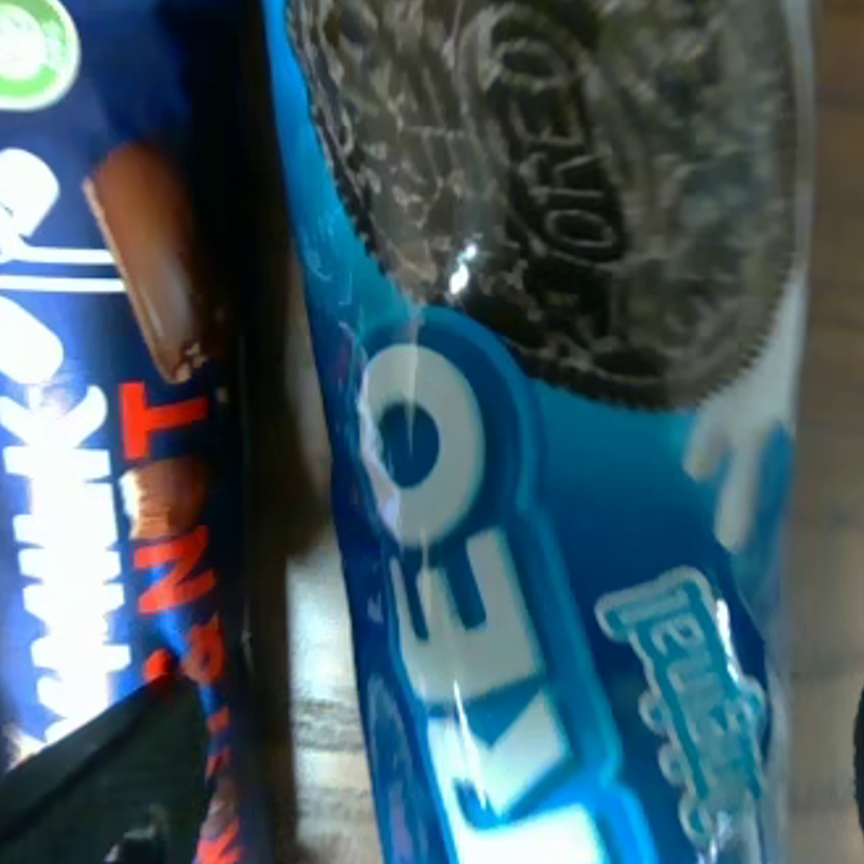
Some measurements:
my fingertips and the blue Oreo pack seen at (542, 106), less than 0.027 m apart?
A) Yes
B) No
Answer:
B)
